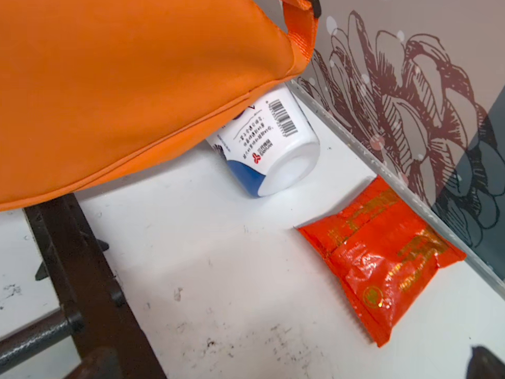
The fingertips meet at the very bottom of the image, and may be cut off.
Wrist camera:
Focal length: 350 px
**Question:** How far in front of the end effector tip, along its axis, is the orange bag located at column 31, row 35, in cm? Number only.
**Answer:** 7.1

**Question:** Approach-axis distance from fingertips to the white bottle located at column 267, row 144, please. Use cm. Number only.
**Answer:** 15.5

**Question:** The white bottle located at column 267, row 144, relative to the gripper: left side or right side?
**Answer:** left

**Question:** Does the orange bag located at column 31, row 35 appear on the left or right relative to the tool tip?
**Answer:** left

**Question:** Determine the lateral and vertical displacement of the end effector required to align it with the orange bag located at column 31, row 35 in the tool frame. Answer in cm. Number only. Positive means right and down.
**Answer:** [-9.6, -7.0]

